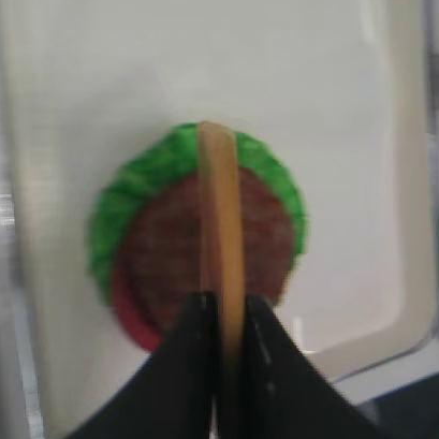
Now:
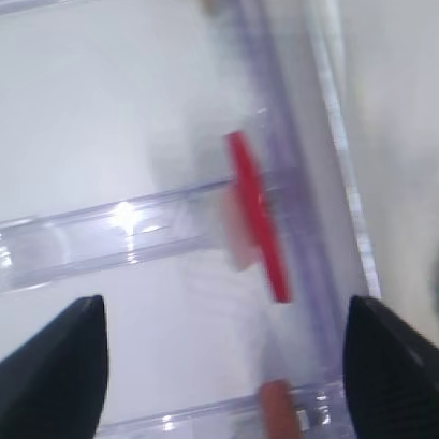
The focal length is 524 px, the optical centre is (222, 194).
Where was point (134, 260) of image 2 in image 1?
out of view
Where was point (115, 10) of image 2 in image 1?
out of view
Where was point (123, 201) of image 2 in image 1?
out of view
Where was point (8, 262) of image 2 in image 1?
out of view
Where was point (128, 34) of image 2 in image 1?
out of view
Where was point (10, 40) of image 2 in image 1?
out of view
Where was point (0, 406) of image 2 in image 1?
on the gripper
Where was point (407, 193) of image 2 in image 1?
[63, 132]
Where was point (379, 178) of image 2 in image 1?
[31, 113]
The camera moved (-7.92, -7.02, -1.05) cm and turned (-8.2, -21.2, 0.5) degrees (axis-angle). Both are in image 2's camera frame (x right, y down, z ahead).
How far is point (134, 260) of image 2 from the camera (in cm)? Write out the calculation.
Match in image 1: out of view, so can't triangulate
Depth: about 29.0 cm
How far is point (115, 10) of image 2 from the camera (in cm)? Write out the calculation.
Match in image 1: out of view, so can't triangulate
Depth: about 26.7 cm
